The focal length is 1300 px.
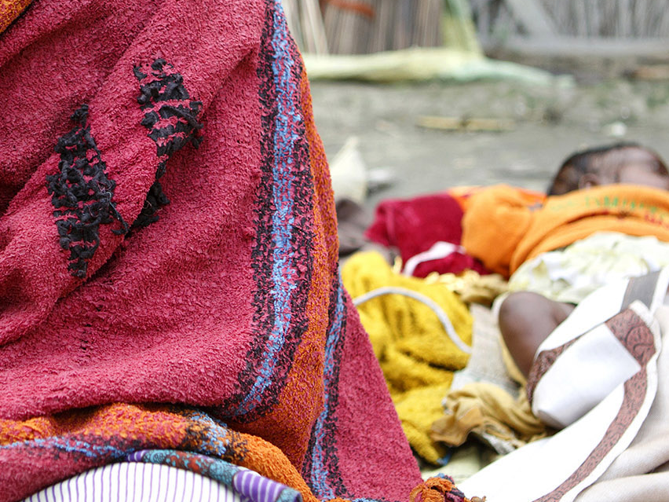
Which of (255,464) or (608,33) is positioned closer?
(255,464)

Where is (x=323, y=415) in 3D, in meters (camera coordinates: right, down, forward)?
(-0.02, 0.20, 1.68)

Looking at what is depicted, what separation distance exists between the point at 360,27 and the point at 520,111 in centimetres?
94

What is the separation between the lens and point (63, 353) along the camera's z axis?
1482mm

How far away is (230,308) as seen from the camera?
1514mm

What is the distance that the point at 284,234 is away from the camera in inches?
62.0

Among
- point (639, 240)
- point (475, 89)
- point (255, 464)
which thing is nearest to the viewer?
point (255, 464)

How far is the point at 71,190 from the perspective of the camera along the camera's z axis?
150cm

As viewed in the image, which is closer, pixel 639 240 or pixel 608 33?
pixel 639 240

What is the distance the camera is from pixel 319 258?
161cm

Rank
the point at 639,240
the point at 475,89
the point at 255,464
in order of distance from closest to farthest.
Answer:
the point at 255,464, the point at 639,240, the point at 475,89

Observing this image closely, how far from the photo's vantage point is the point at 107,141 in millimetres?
1517

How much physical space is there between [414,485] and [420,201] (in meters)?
1.60

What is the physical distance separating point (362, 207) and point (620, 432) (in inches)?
61.2

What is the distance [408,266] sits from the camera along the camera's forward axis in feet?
10.4

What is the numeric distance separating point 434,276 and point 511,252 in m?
0.18

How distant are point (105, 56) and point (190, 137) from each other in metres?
0.17

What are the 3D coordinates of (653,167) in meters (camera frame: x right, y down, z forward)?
(0.75, -0.21, 3.28)

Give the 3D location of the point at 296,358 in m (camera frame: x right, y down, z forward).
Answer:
(-0.05, 0.12, 1.53)

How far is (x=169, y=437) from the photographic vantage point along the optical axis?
137 centimetres

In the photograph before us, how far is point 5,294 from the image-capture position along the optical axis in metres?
1.52

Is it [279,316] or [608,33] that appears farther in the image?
[608,33]

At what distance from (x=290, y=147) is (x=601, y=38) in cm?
458
